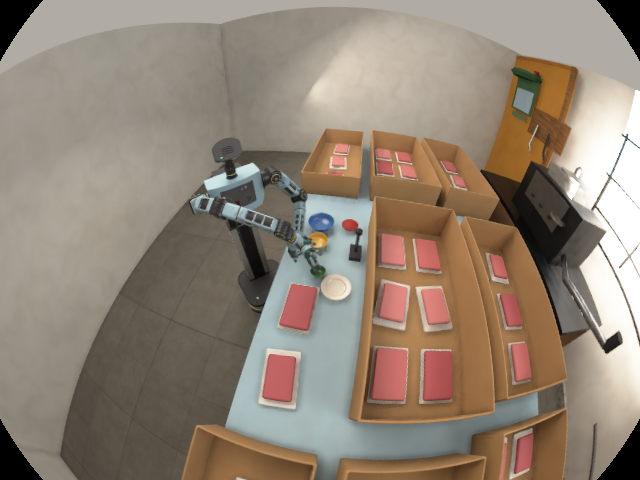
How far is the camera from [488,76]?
2.359m

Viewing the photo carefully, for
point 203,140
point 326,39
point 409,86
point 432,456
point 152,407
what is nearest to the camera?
point 432,456

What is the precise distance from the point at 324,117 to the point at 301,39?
1.622m

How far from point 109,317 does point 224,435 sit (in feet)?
8.315

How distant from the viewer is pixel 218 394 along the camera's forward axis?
141.3 centimetres

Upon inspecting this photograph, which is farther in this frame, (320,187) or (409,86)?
(409,86)

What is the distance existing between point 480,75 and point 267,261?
182.54 inches

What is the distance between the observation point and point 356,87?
3.257m

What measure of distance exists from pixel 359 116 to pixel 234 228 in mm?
3392

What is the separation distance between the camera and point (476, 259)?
3.640 ft

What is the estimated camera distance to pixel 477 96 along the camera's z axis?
2722mm

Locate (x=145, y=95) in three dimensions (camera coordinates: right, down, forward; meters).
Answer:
(-2.313, -1.915, 1.822)

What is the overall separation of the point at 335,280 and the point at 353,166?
4.785 feet

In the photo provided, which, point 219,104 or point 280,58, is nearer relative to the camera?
point 280,58

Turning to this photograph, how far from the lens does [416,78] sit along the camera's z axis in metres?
2.873

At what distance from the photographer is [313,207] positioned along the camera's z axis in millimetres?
1807

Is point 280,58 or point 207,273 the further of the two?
point 280,58

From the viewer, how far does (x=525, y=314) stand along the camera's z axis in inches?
39.42

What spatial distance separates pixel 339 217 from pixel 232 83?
395.9 centimetres

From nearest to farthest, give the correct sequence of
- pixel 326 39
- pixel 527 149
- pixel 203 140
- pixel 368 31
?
1. pixel 527 149
2. pixel 368 31
3. pixel 326 39
4. pixel 203 140

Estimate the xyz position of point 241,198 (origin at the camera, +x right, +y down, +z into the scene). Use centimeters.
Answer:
(-44.2, -23.4, 117.6)

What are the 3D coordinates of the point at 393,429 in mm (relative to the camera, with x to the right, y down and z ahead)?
(341, 878, 718)

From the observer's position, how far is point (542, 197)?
51.07 inches
